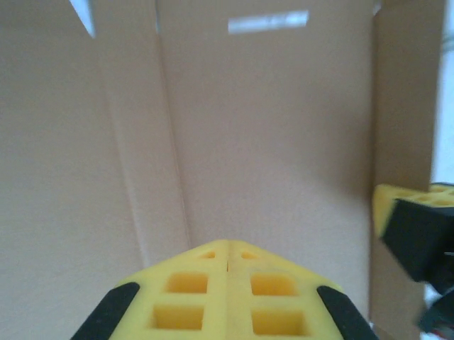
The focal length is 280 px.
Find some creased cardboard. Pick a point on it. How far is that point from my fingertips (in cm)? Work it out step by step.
Where the fingertips would meet: at (228, 255), depth ≈ 9.5 cm
Creased cardboard: at (269, 127), depth ≈ 21.6 cm
Forward = object depth - fingertip depth = 21.6 - 9.5 = 12.1 cm
Right of the fingertips ≈ 3.3 cm
Down from the fingertips ≈ -6.2 cm
Distance = √(forward² + right² + down²) = √(12.1² + 3.3² + (-6.2)²) = 14.0 cm
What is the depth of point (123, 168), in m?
0.193
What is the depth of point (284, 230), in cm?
23.8
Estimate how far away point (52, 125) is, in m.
0.159
